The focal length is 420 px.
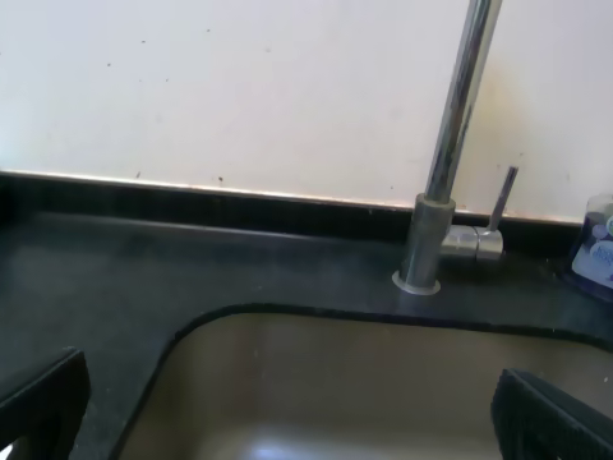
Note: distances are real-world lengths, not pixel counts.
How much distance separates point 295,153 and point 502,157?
0.22m

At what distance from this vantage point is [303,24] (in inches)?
15.50

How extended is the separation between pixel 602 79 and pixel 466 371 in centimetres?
31.5

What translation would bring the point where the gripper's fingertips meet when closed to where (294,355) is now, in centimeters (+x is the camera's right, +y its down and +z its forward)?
(-0.8, 8.2, 27.1)

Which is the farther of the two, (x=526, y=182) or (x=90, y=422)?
(x=526, y=182)

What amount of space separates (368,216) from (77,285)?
0.29 metres

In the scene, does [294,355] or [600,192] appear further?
[600,192]

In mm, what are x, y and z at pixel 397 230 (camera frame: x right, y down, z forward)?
(99, 1, 460)

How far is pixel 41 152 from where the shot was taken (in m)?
0.44

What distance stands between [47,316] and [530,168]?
484mm

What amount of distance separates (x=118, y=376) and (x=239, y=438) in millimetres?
149

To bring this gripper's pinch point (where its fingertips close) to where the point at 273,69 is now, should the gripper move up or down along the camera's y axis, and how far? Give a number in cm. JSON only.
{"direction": "up", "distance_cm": 18.7}

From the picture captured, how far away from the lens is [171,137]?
435 mm

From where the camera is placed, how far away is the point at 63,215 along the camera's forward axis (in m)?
0.46

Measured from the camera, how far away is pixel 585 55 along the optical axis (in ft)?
1.34

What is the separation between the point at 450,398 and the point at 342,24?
1.184ft

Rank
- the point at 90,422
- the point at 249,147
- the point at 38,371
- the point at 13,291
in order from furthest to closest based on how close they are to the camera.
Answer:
1. the point at 249,147
2. the point at 13,291
3. the point at 90,422
4. the point at 38,371

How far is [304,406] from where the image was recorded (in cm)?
38.6

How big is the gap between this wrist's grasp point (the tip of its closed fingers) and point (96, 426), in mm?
208

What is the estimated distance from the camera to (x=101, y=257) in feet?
1.29

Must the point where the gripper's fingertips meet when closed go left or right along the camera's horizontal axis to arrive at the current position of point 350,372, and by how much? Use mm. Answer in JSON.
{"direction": "right", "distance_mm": 42}

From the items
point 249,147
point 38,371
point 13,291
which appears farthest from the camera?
point 249,147

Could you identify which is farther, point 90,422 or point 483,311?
point 483,311

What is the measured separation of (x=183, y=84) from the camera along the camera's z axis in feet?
1.36

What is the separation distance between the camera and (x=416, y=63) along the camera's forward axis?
40.8 centimetres

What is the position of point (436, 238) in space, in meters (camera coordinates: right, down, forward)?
(0.114, 0.007, 0.372)

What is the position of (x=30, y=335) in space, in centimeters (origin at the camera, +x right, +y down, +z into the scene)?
(-20.7, 7.9, 30.2)
